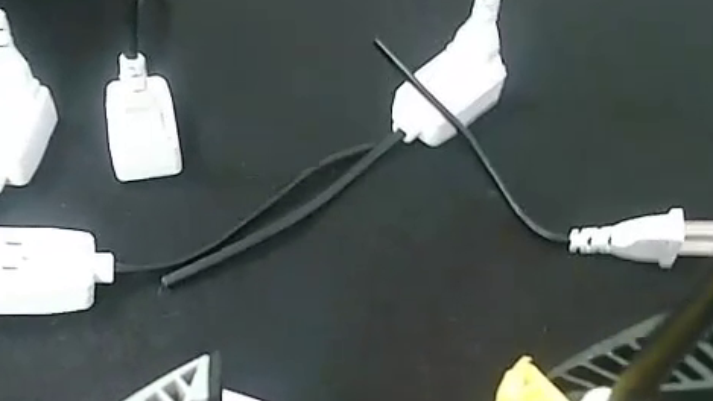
Once the picture is given a quarter turn to the left, is the small white plug at column 660, row 237 positioned lower or higher than the white two-prong plug at column 143, row 135?
Higher
To pan the camera from the white two-prong plug at column 143, row 135 toward the small white plug at column 660, row 237, which way should it not turn, left or right?
Left
Sweeping upward from the bottom border of the picture, would the small white plug at column 660, row 237 be reached before the white two-prong plug at column 143, row 135?
Yes
